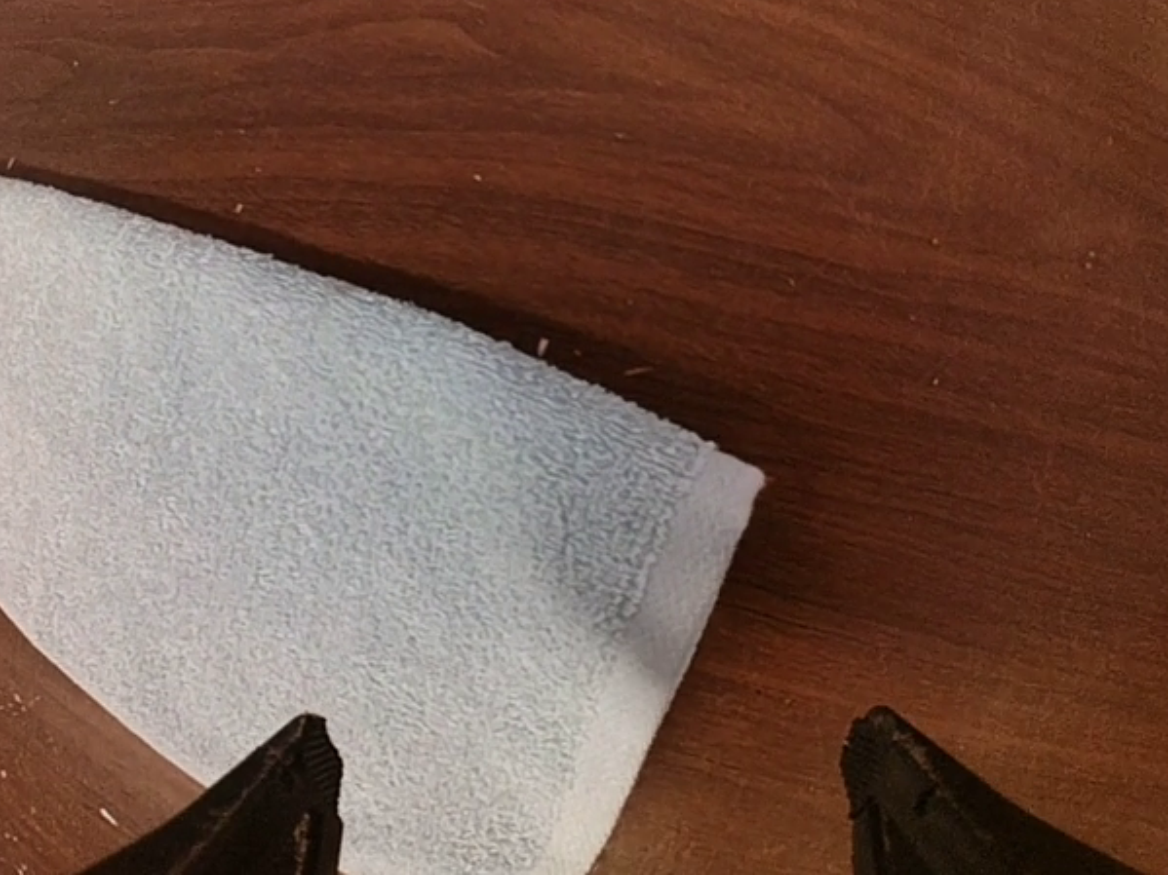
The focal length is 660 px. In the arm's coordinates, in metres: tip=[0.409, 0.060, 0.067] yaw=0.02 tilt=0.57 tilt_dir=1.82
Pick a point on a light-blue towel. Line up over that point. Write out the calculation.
Light-blue towel: pixel (258, 494)
Where the gripper would land: (624, 678)
Error right in the picture: about -0.097 m
Error up in the picture: about 0.042 m
Picture right, in the arm's axes = (cos(yaw), sin(yaw)) = (cos(0.02), sin(0.02)) = (1.000, 0.020)
Picture up, in the arm's axes = (-sin(yaw), cos(yaw)) = (-0.020, 1.000)
Move = error right * picture right + error up * picture up = -0.097 * (1.000, 0.020) + 0.042 * (-0.020, 1.000) = (-0.098, 0.040) m
Goal = tip + move = (0.409, 0.060) + (-0.098, 0.040) = (0.311, 0.100) m
Length of the move = sqrt((-0.098)^2 + 0.040^2) = 0.106 m
Lined up already (within 0.02 m)? 0.106 >= 0.02, so no
